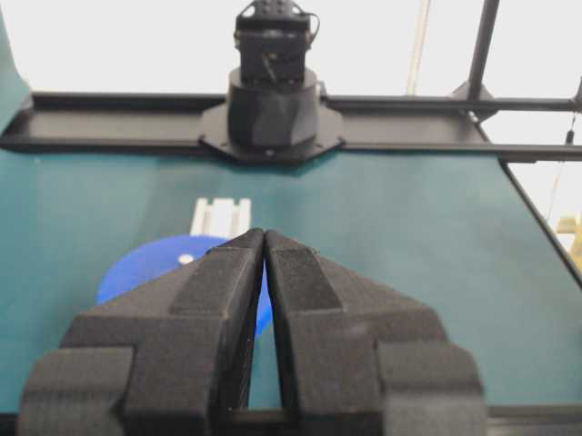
- point-to-point distance the surface at 543,288–the surface at 281,146: 14.6 in
- the surface at 127,361 distance from lens: 3.4 in
- the surface at 54,162 depth: 30.1 in
- estimated depth of the surface at 564,292: 22.0 in
- the surface at 543,288 depth from viewpoint: 22.2 in
- closer to camera (the surface at 536,81 vs the surface at 281,146): the surface at 281,146
- est. distance the surface at 564,292 to the surface at 54,162: 24.7 in
- distance from camera to the surface at 103,95: 36.9 in
